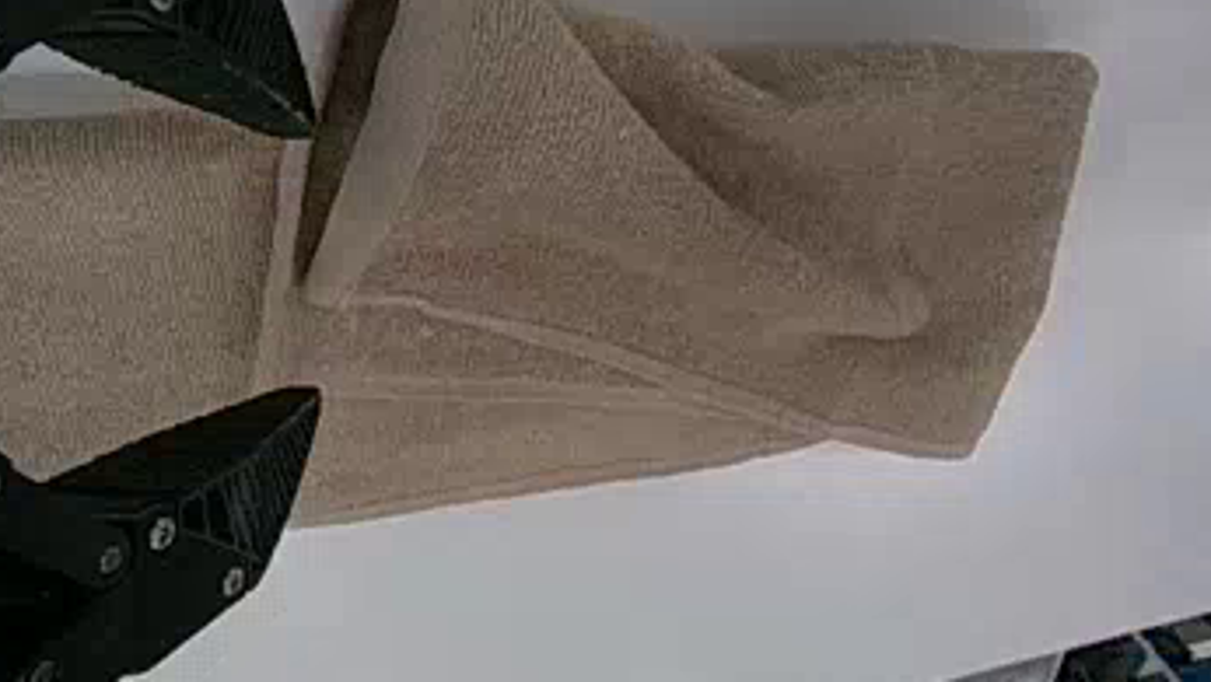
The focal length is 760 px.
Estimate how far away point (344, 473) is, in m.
0.278
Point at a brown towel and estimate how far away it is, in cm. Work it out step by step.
Pixel: (645, 253)
Opposite edges: (13, 128), (1029, 328)
Apparent span = √((1029 − 13)² + (328 − 128)²) = 1035 px
True span ≈ 35.2 cm
Depth = focal length × true span / apparent span = 760 × 35.2 / 1035 = 25.8 cm
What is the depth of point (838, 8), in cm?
25.1
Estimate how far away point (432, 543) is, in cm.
31.7
